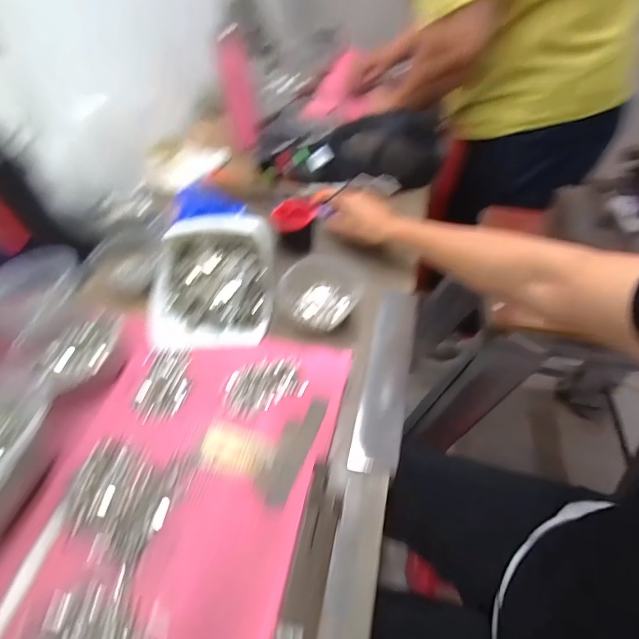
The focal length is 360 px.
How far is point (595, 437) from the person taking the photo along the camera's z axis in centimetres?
107.0

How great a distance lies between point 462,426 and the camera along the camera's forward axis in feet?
2.42

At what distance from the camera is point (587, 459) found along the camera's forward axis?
105.5 centimetres

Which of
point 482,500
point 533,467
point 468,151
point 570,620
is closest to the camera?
point 570,620

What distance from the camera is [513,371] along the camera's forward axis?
1.944 feet

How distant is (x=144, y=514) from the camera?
0.34 metres

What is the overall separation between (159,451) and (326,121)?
823 mm

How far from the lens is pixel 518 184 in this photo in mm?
754

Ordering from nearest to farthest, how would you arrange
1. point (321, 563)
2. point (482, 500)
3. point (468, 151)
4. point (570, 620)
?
point (321, 563), point (570, 620), point (482, 500), point (468, 151)

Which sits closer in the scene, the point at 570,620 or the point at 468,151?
the point at 570,620

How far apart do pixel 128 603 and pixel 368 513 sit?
215mm

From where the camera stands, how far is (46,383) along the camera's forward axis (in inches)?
16.02

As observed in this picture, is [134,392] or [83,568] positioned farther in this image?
[134,392]

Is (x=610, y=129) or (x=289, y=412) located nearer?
(x=289, y=412)

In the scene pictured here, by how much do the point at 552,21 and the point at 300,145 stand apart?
0.45 m

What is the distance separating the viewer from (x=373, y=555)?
0.34 meters

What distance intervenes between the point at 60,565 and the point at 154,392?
0.17m

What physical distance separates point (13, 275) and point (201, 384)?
291 millimetres

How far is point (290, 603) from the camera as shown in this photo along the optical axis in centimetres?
28.3

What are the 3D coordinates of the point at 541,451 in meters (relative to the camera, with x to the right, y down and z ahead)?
(0.702, 0.418, 1.140)

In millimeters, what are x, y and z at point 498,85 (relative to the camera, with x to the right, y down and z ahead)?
(322, -421, 650)

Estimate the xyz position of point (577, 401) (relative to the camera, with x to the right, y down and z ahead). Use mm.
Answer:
(799, 254, 1121)

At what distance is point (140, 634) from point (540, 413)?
1.21m
